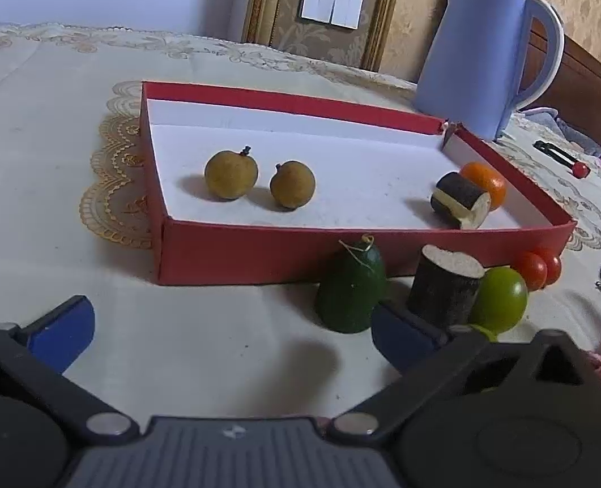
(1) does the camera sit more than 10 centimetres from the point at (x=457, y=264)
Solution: Yes.
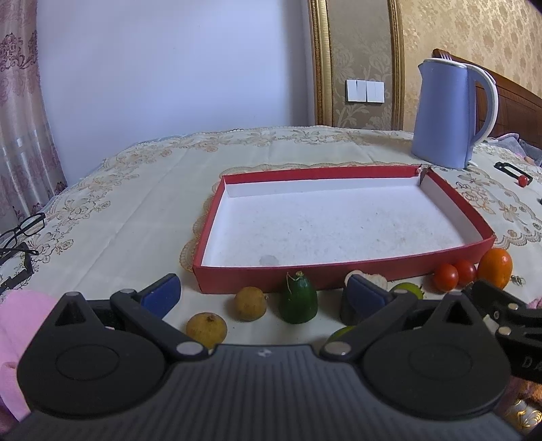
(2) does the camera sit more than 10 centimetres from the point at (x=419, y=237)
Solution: Yes.
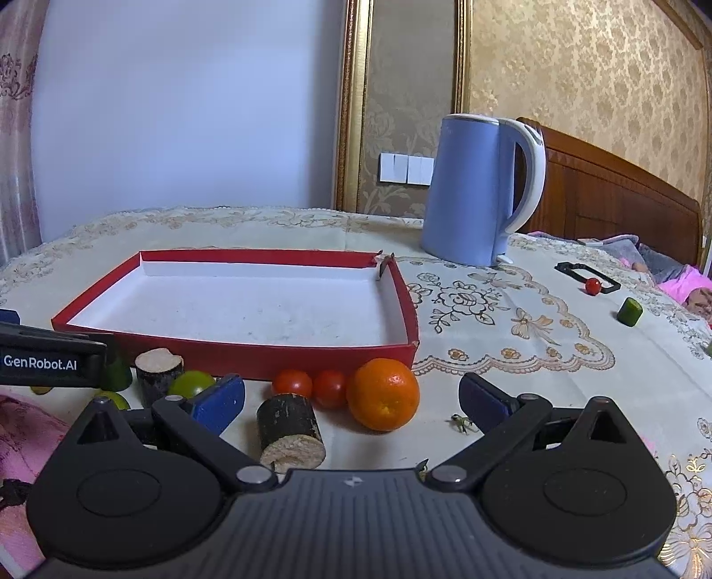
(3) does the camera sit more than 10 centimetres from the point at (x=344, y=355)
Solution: Yes.
